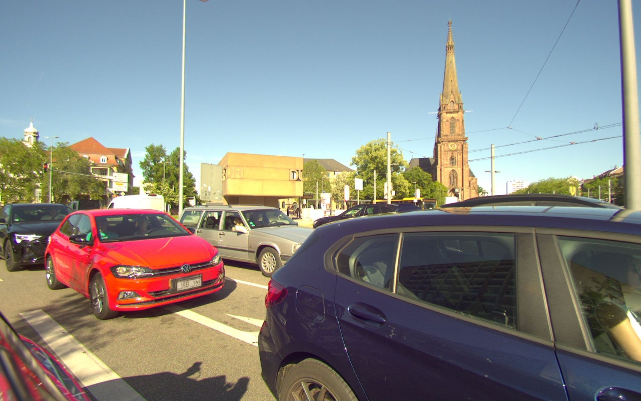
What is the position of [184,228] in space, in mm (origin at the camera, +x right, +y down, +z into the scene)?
(-2300, 491, 5862)

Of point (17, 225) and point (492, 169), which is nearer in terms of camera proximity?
point (17, 225)

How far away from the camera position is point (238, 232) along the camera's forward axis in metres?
7.32

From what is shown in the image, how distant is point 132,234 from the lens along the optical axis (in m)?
6.05

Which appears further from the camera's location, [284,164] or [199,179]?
[284,164]

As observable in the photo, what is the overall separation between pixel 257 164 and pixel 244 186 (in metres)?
2.95

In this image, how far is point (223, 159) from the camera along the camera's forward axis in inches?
1615

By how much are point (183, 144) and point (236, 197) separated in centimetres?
2528

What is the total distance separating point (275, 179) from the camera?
3960 cm

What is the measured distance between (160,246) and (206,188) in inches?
408

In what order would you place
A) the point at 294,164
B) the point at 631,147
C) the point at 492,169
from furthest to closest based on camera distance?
the point at 294,164 → the point at 492,169 → the point at 631,147

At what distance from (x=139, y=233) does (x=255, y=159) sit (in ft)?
109

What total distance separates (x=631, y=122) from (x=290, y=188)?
34976mm

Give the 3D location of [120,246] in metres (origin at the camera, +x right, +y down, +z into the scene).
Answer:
(-2.63, 0.62, 4.50)

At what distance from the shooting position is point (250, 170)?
126ft

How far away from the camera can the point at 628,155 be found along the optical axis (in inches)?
259

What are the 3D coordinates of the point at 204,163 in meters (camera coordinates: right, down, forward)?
(-4.90, -1.51, 14.69)

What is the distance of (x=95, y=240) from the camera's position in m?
4.73

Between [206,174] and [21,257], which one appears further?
[206,174]

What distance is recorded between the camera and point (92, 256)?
4473mm

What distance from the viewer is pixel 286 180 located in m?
40.1

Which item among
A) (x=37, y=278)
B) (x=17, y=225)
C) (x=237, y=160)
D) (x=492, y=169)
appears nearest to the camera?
(x=37, y=278)

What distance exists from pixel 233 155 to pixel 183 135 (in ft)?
71.2
